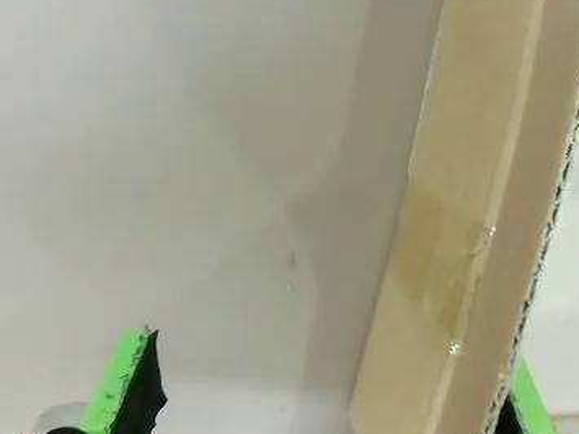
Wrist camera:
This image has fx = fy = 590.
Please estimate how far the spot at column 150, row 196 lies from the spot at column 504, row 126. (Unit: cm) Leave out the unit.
17.6

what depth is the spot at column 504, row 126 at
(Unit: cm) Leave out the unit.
19.7

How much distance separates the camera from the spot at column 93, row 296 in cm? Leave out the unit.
30.1

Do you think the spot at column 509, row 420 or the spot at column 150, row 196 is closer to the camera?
spot at column 509, row 420

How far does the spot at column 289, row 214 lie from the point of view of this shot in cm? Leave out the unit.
30.7

